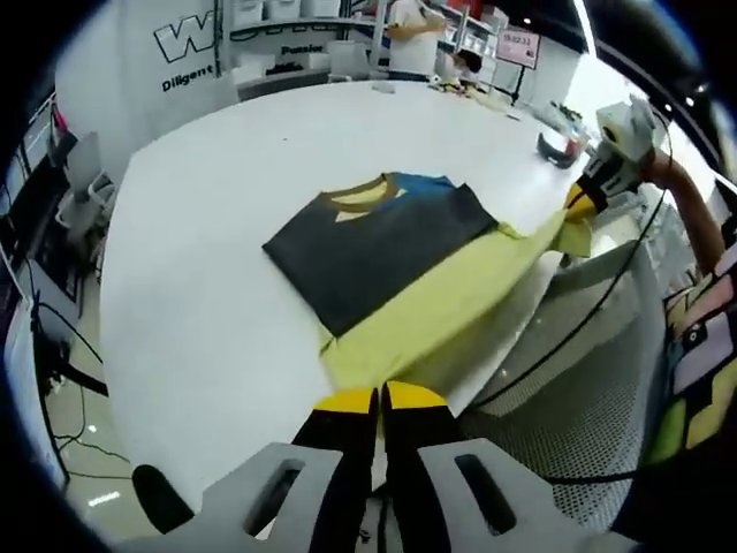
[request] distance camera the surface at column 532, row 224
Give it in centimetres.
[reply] 38.6
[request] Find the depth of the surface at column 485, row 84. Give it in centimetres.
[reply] 146.3
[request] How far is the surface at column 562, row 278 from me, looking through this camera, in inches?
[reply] 11.9
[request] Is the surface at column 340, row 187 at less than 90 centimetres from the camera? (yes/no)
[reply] yes
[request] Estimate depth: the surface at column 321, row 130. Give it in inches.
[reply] 20.3
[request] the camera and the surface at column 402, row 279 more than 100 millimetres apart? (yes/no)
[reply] yes
